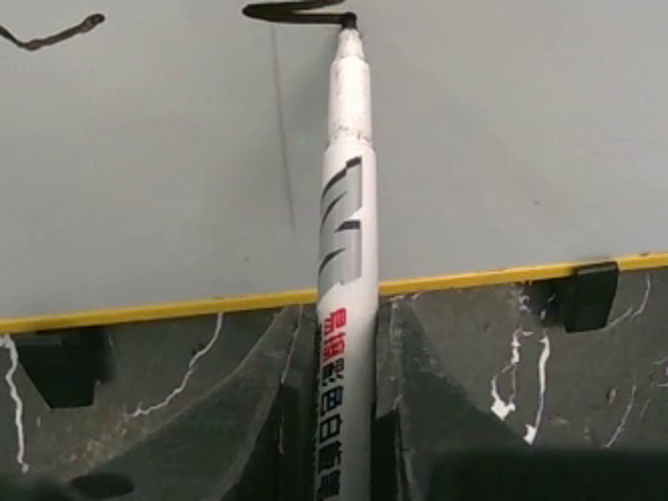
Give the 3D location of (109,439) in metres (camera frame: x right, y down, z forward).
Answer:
(-0.070, 0.059, 0.280)

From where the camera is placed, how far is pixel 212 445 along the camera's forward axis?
8.9cm

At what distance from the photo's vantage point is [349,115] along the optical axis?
16.0 centimetres

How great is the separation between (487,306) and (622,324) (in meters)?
0.05

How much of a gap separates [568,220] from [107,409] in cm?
15.4

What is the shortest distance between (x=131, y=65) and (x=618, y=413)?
0.20 meters

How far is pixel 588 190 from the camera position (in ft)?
0.72

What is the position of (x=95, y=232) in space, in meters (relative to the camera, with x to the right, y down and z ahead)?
(-0.060, -0.005, 0.224)

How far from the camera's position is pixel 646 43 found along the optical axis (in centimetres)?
18.2

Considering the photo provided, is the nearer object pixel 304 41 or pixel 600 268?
pixel 304 41

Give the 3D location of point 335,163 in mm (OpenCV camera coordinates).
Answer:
(0, -15, 155)

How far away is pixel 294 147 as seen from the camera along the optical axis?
0.20 metres

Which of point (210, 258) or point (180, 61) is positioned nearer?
point (180, 61)

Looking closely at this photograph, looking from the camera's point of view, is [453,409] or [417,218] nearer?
[453,409]

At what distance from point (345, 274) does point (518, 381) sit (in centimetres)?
15.9

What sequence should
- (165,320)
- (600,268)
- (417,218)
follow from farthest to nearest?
1. (165,320)
2. (600,268)
3. (417,218)

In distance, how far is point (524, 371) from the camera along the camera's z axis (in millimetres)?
286

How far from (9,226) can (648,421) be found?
0.21 metres

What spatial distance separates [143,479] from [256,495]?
0.01 meters

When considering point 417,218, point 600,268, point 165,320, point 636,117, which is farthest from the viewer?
point 165,320

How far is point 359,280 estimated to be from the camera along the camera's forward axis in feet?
0.47

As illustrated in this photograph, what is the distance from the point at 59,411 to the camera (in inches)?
10.98

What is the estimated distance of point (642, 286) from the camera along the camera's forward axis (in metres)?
0.29
